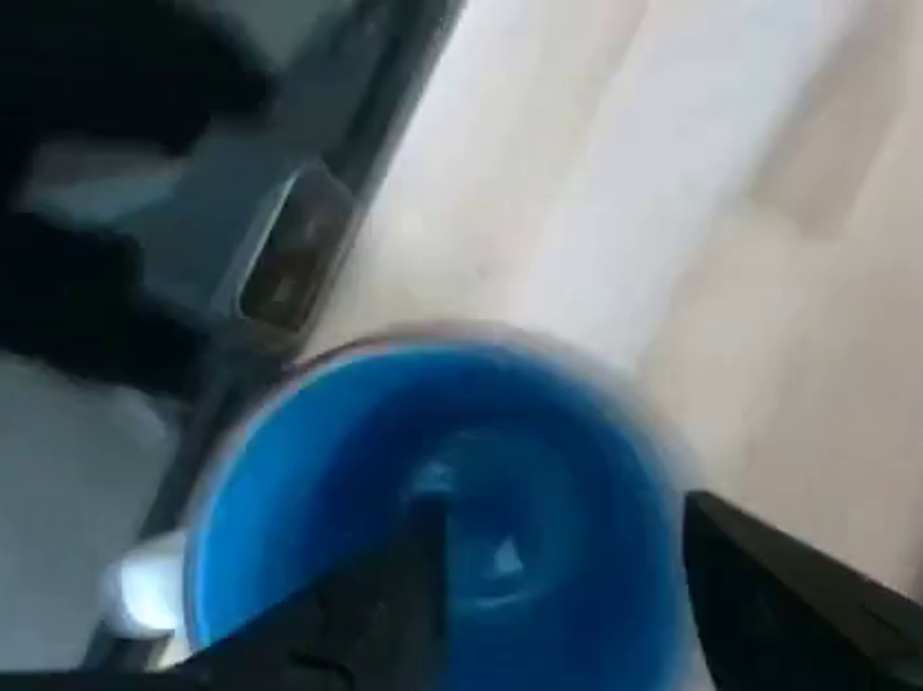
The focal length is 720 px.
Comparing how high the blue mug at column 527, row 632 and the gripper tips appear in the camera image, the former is lower.
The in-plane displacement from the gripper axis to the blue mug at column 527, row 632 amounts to 5 millimetres left and 71 millimetres down.
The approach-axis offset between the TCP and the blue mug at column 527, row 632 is 64 millimetres.
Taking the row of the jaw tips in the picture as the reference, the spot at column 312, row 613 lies below it.
